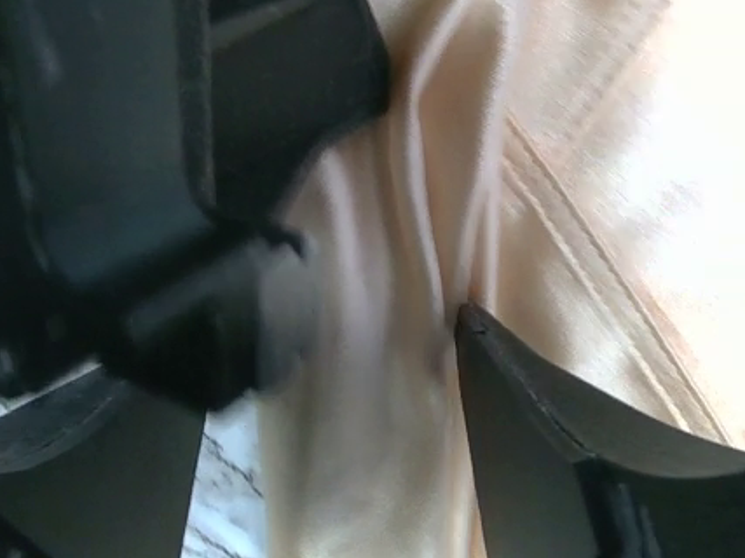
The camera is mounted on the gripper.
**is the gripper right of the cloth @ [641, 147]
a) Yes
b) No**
b)

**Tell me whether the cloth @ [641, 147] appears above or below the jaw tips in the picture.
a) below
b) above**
b)

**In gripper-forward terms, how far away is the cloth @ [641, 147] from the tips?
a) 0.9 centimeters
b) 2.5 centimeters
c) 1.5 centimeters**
b)

